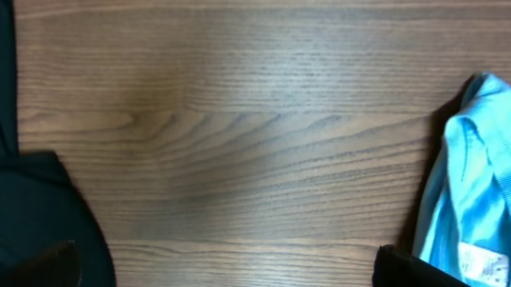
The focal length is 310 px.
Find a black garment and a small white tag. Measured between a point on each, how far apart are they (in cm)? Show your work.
Black garment: at (5, 206), depth ≈ 27.9 cm
Small white tag: at (483, 263), depth ≈ 26.6 cm
Gap in the image plane ≈ 43.0 cm
Depth gap = 27.9 − 26.6 = 1.3 cm
Total distance = √(gap in the image plane² + depth gap²) = √(43.0² + 1.3²) = 43.0 cm
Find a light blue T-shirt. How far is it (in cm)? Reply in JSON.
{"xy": [472, 234], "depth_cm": 26.6}
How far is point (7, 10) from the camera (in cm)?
25.8
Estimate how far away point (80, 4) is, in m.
0.262
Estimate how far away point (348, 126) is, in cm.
27.7
